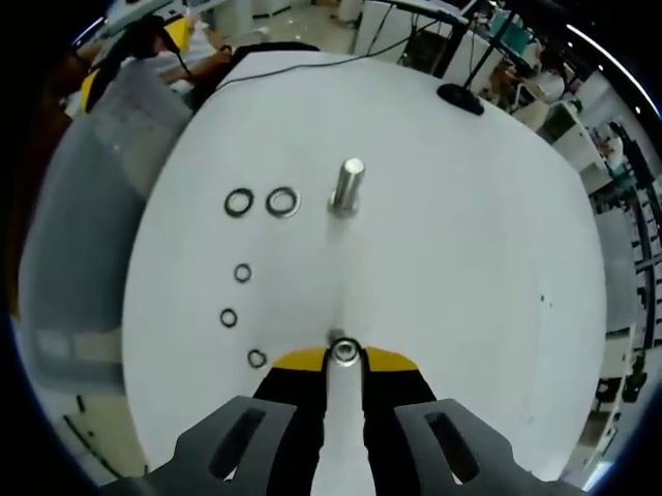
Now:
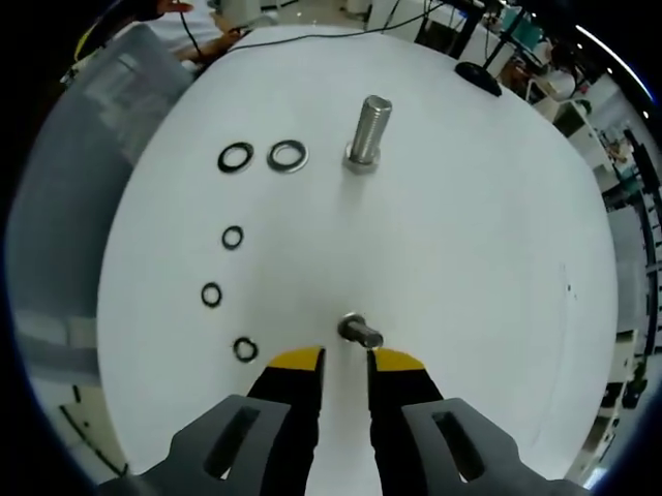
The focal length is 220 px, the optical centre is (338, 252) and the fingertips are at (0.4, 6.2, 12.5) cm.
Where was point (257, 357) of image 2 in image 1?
[266, 364]
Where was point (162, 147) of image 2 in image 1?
[171, 187]
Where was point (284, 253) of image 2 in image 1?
[284, 286]
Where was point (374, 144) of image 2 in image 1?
[354, 194]
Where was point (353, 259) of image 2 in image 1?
[340, 289]
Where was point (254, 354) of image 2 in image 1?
[264, 362]
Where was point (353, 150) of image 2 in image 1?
[336, 198]
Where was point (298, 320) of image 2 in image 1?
[298, 336]
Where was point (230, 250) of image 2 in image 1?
[241, 283]
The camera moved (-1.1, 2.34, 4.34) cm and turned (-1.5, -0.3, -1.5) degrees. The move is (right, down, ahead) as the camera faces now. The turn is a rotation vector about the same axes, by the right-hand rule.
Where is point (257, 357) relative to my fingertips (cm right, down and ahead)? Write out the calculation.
Match in image 1: (266, 364)
Lens distortion: too large to triangulate
Estimated depth ≈ 13.2 cm
Right of the camera ≈ -5.6 cm
Down from the camera ≈ 7.3 cm
Offset = (right, down, depth) − fingertips = (-5.6, 7.3, 13.2) − (0.4, 6.2, 12.5) = (-6.0, 1.1, 0.7) cm
Is that point where the fingertips would close? no
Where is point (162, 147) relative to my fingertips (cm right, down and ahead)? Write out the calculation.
Match in image 1: (171, 187)
Lens distortion: too large to triangulate
Estimated depth ≈ 16.3 cm
Right of the camera ≈ -19.4 cm
Down from the camera ≈ -11.6 cm
Offset = (right, down, depth) − fingertips = (-19.4, -11.6, 16.3) − (0.4, 6.2, 12.5) = (-19.8, -17.8, 3.8) cm
Is that point where the fingertips would close? no
